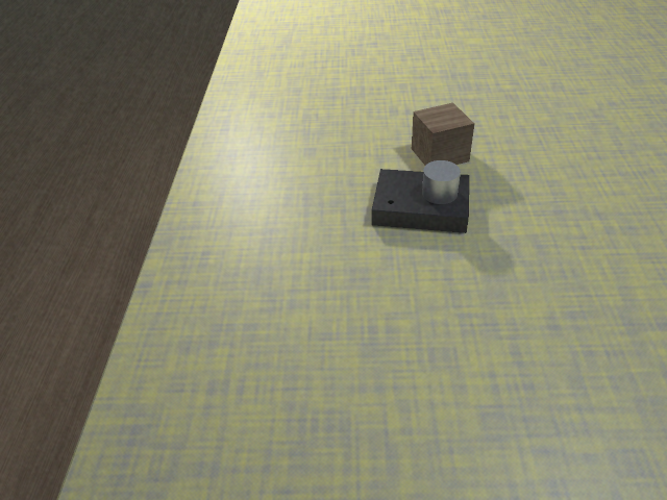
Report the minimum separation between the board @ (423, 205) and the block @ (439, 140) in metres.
Around 0.020 m.
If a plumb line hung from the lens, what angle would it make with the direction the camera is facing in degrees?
Around 47°.
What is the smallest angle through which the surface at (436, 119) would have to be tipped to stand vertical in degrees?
Around 90°.
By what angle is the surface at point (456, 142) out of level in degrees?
Around 90°.
